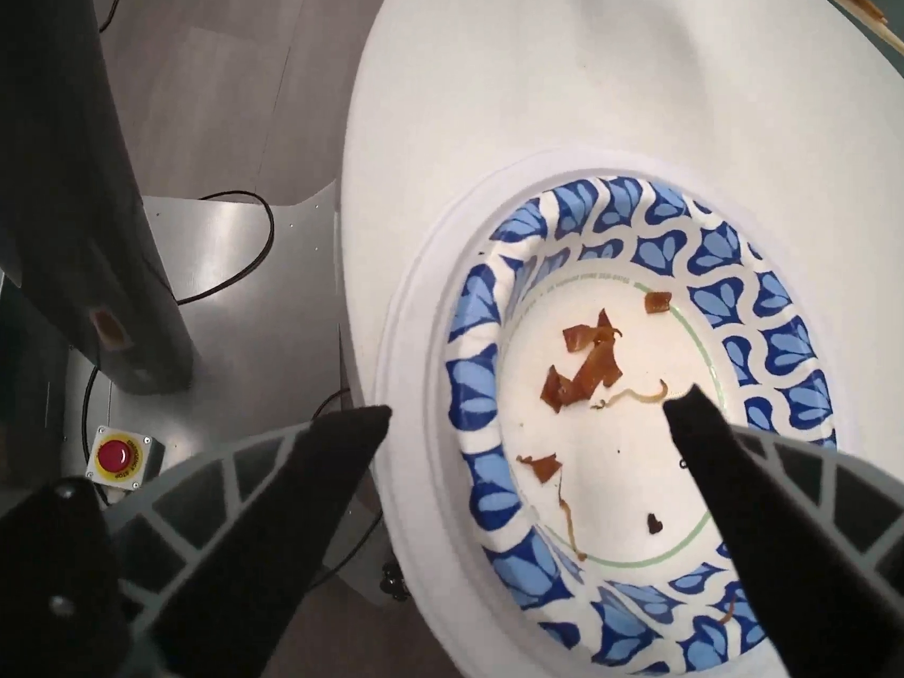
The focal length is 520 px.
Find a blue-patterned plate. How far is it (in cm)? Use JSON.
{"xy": [632, 588], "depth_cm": 17.5}
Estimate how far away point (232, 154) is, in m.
0.988
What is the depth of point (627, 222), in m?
0.218
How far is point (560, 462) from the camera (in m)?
0.198
